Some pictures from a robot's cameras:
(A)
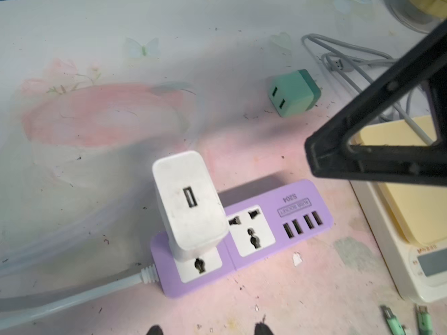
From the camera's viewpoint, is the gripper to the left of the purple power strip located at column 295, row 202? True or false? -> true
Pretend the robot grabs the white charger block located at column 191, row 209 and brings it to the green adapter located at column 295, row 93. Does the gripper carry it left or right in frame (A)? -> right
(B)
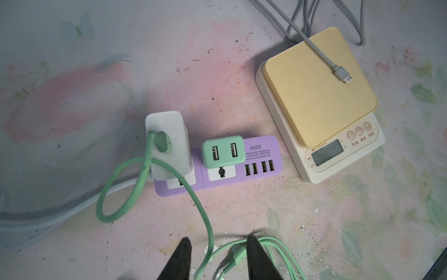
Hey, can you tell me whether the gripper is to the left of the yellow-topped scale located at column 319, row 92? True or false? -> true
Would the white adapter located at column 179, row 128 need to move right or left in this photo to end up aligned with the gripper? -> right
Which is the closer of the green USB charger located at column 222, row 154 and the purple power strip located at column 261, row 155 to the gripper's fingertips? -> the green USB charger
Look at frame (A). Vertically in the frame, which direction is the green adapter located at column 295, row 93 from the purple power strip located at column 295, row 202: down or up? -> up
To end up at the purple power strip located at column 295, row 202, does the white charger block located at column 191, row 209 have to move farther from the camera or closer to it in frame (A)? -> farther
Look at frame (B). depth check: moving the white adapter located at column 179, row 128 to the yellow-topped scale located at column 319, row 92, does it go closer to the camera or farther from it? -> farther
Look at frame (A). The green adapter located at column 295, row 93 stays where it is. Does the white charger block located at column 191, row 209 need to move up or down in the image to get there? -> up
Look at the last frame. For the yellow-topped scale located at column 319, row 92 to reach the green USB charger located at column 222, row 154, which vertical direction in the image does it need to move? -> down
